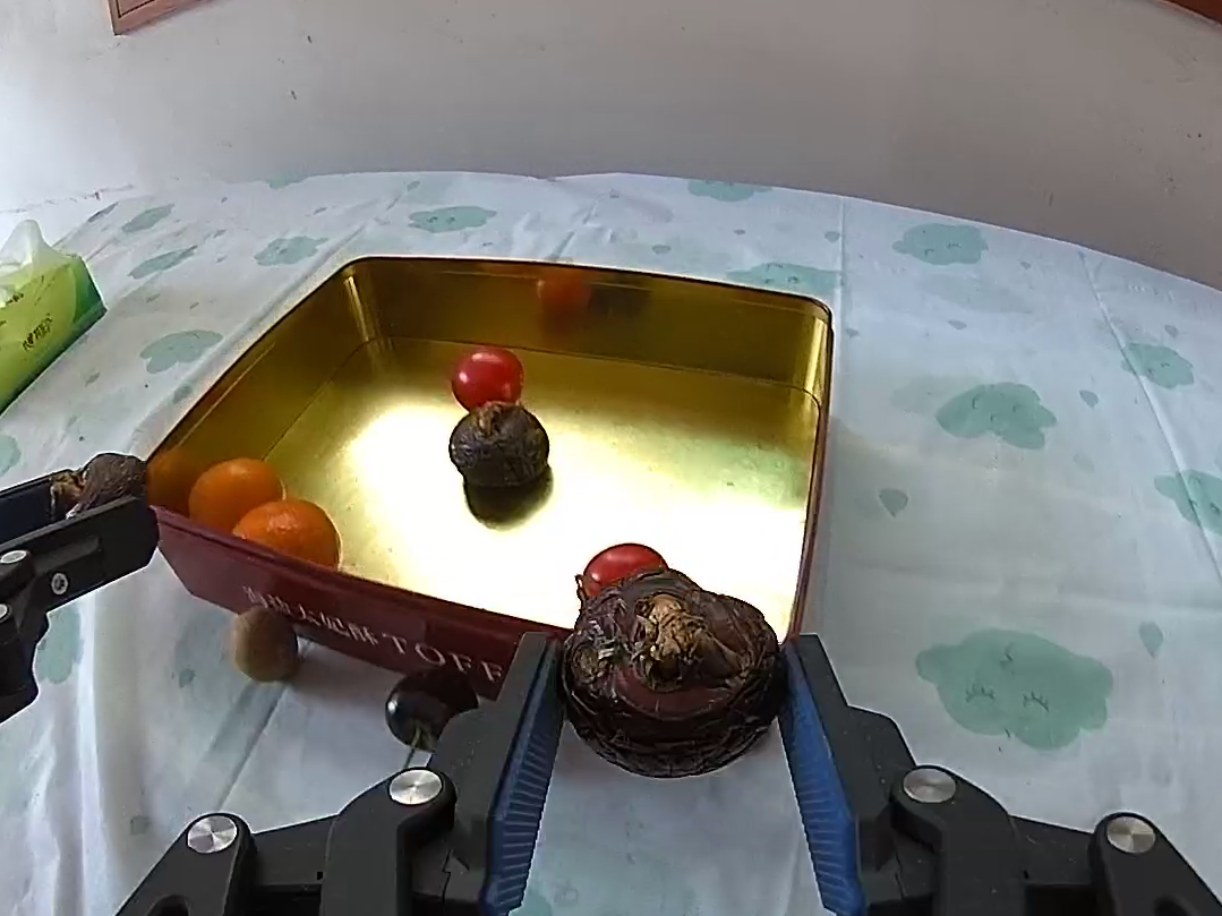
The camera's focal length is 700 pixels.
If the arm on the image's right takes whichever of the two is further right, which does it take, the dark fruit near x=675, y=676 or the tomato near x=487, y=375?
the dark fruit

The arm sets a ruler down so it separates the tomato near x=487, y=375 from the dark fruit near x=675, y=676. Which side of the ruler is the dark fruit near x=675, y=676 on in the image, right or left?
right

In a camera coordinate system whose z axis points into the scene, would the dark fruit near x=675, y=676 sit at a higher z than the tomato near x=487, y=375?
no

